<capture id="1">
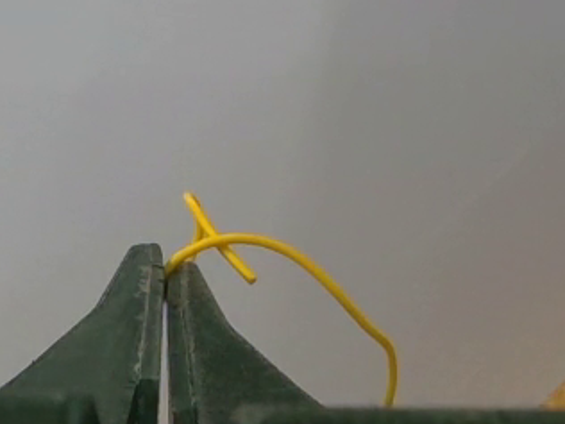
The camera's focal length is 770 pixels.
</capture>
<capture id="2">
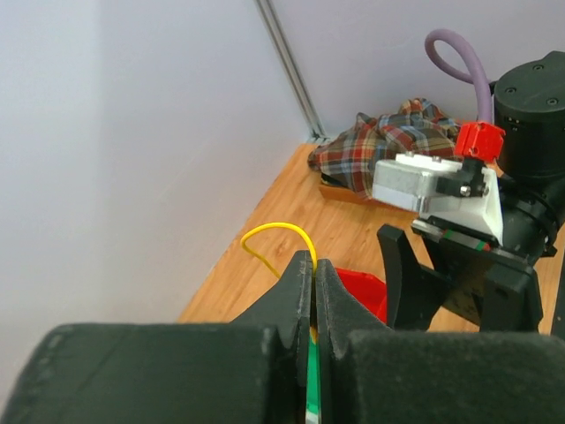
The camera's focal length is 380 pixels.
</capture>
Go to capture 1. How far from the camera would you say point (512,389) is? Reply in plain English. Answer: About 81.3 cm from the camera.
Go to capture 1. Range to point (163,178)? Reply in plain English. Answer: The depth is 61.2 cm.
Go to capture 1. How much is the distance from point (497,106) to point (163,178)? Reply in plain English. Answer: My estimate is 31.8 cm.
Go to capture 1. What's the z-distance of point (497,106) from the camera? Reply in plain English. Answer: Somewhere near 72.8 cm.
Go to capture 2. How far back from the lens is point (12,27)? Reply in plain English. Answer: Looks like 58.2 cm.
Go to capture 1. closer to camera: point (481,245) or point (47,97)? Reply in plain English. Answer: point (47,97)
